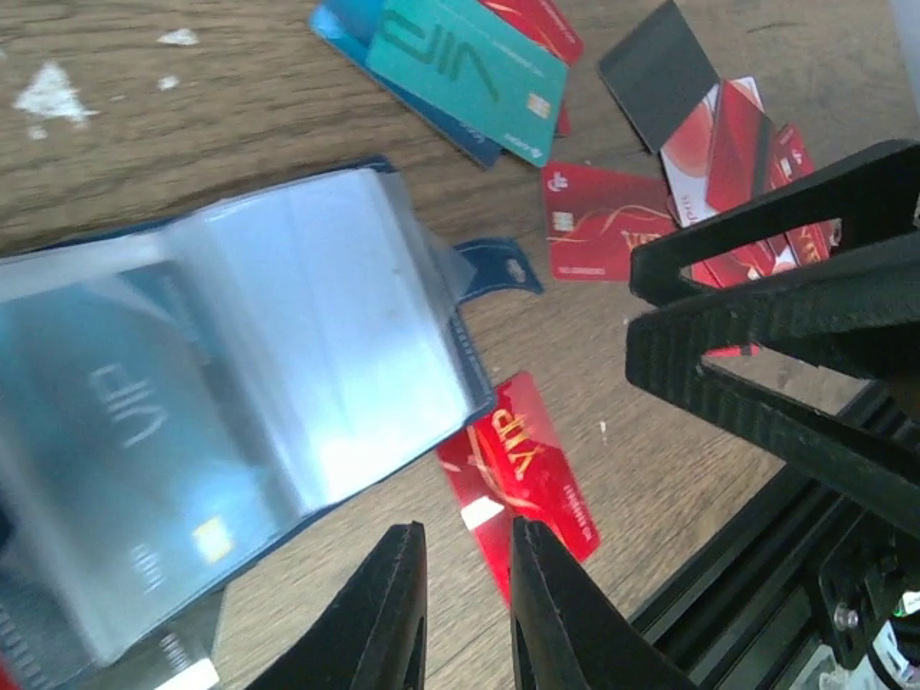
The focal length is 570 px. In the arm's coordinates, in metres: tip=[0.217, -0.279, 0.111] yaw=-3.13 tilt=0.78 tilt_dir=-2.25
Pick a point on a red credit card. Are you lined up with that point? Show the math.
Red credit card: pixel (506, 466)
Going straight down, the gripper lands at: (312, 499)
Gap right in the picture ≈ 0.081 m
Gap up in the picture ≈ 0.006 m
Picture right, in the arm's axes = (cos(yaw), sin(yaw)) = (cos(-3.13), sin(-3.13)) = (-1.000, -0.012)
Picture up, in the arm's axes = (-sin(yaw), cos(yaw)) = (0.012, -1.000)
Move = gap right × picture right + gap up × picture up = 0.081 × (-1.000, -0.012) + 0.006 × (0.012, -1.000) = (-0.081, -0.007) m
Goal = tip + move = (0.217, -0.279) + (-0.081, -0.007) = (0.136, -0.286) m
Distance to move = √((-0.081)² + (-0.007)²) = 0.081 m
Lined up (within 0.02 m)? 0.081 ≥ 0.02, so no
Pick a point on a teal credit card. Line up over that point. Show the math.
Teal credit card: pixel (449, 51)
Going straight down, the gripper lands at: (312, 499)
Gap right in the picture ≈ 0.050 m
Gap up in the picture ≈ 0.170 m
Picture right, in the arm's axes = (cos(yaw), sin(yaw)) = (cos(-3.13), sin(-3.13)) = (-1.000, -0.012)
Picture up, in the arm's axes = (-sin(yaw), cos(yaw)) = (0.012, -1.000)
Move = gap right × picture right + gap up × picture up = 0.050 × (-1.000, -0.012) + 0.170 × (0.012, -1.000) = (-0.048, -0.171) m
Goal = tip + move = (0.217, -0.279) + (-0.048, -0.171) = (0.169, -0.450) m
Distance to move = √((-0.048)² + (-0.171)²) = 0.178 m
Lined up before the move (within 0.02 m)? 0.178 ≥ 0.02, so no
